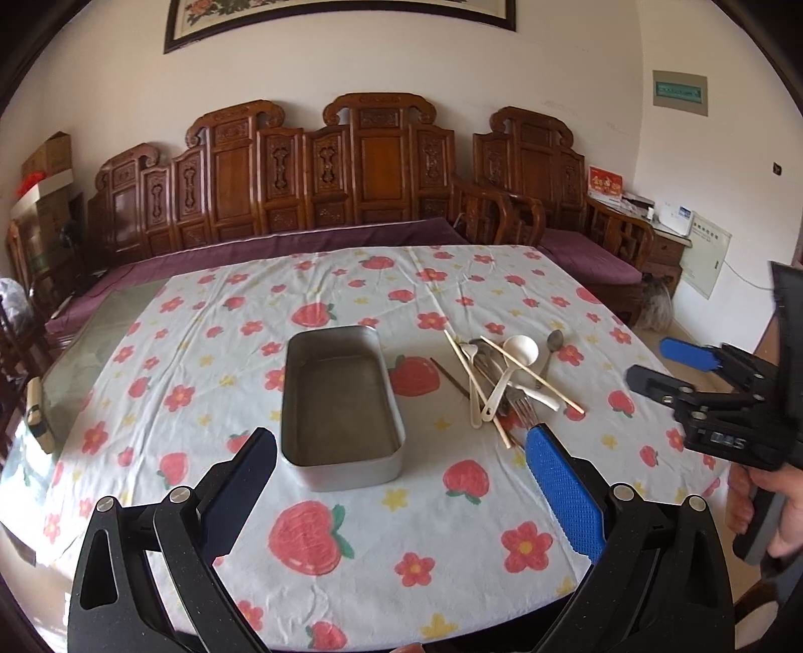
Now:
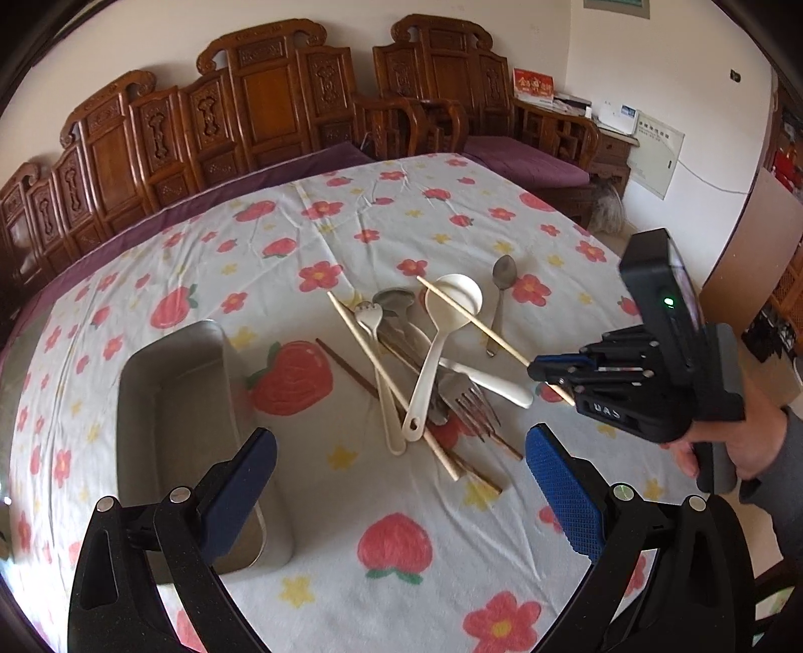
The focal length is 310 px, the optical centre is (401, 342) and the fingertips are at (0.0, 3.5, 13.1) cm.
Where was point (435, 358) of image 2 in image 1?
[506, 380]
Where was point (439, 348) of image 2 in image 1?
[509, 375]
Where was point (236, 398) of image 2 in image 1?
[387, 374]
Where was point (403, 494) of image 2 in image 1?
[476, 450]
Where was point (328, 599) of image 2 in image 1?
[417, 506]
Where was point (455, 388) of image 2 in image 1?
[516, 397]
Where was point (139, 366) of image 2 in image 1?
[301, 343]
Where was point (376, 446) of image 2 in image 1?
[463, 422]
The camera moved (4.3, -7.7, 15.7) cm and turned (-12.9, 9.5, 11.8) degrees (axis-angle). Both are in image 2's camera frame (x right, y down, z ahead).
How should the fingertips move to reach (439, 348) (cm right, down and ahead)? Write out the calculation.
Match in image 1: (509, 375)
Lens distortion: small
With the camera's turn undone = (509, 375) rotated by (12.9, -9.5, -11.8) degrees = (452, 288)
Shift in y = 288 - 348 = -60 px
Pixels from centre = 288 - 342 = -54 px
Depth = (focal length * move down - pixels from centre * move ahead) / shift = (310 * (-7.7) - (-54) * 15.7) / (-60) = (-2387 - (-847.8)) / (-60) = -1539.2 / (-60) = 25.7 cm
Right of the camera = (x - centre x) * depth / focal length = (439 - 401) * 25.7 / 310 = 3.2 cm
Down from the camera = (y - centre y) * depth / focal length = (348 - 342) * 25.7 / 310 = 0.5 cm
Offset = (right, down, depth) - fingertips = (3.2, 0.5, 25.7) - (0.0, 3.5, 13.1) = (3.2, -3.0, 12.6) cm
Between the fingers? no
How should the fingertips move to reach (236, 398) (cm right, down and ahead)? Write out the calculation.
Match in image 1: (387, 374)
Lens distortion: too large to triangulate
Depth by eye: about 19.9 cm
Right of the camera: about -12.0 cm
Down from the camera: about 4.1 cm
Offset = (right, down, depth) - fingertips = (-12.0, 4.1, 19.9) - (0.0, 3.5, 13.1) = (-12.0, 0.6, 6.8) cm
Between the fingers? no
